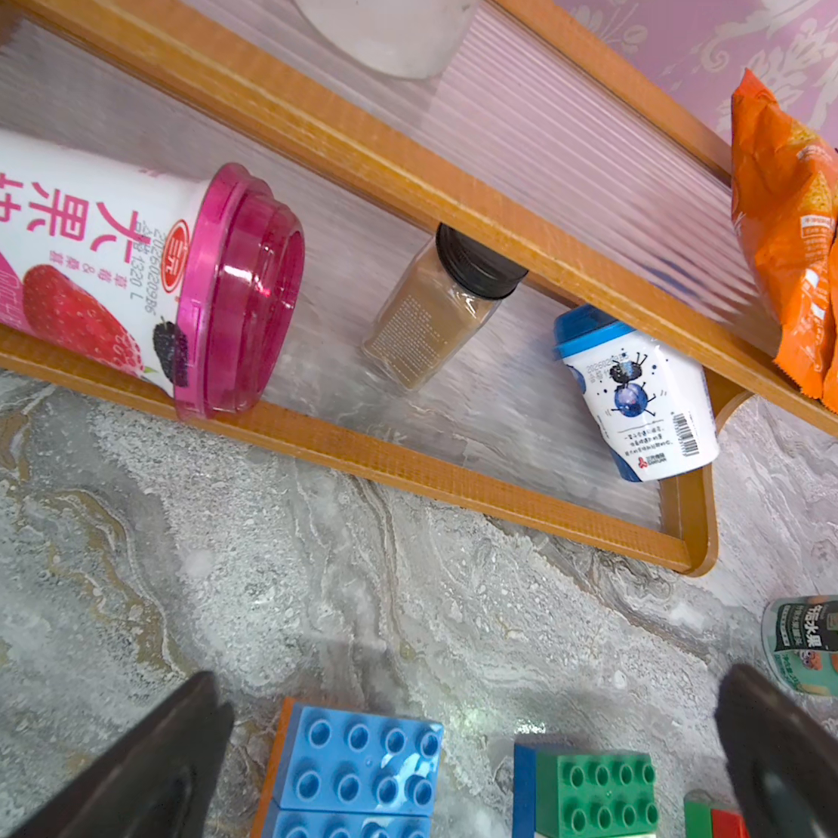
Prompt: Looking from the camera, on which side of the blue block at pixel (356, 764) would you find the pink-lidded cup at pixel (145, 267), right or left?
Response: left

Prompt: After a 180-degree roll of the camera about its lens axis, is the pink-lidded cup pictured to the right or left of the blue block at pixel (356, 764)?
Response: right

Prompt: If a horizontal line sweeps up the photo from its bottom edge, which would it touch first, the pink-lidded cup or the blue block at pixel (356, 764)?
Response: the blue block

